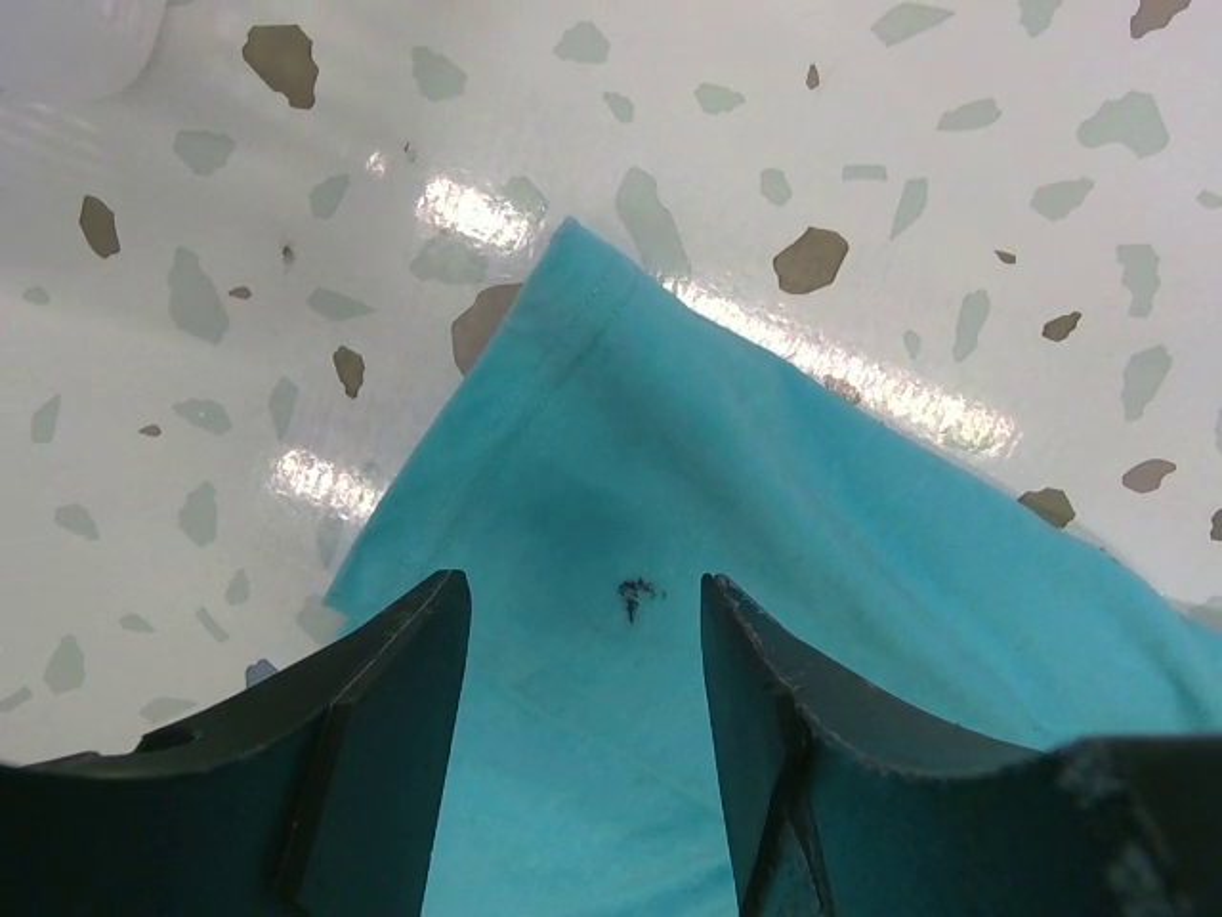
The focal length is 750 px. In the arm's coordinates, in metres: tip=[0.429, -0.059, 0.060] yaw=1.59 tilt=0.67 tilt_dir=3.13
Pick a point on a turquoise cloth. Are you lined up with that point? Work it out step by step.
Turquoise cloth: pixel (621, 444)
Where the gripper would land if lowered straight down: (585, 530)
Gap right in the picture ≈ 0.009 m
Gap up in the picture ≈ 0.023 m
Picture right, in the arm's axes = (cos(yaw), sin(yaw)) = (cos(1.59), sin(1.59)) = (-0.019, 1.000)
Picture up, in the arm's axes = (-sin(yaw), cos(yaw)) = (-1.000, -0.019)
Move = gap right × picture right + gap up × picture up = 0.009 × (-0.019, 1.000) + 0.023 × (-1.000, -0.019) = (-0.023, 0.009) m
Target = tip + move = (0.429, -0.059) + (-0.023, 0.009) = (0.406, -0.050) m
Length of the move = √((-0.023)² + 0.009²) = 0.025 m
Lined up (within 0.02 m)? 0.025 ≥ 0.02, so no
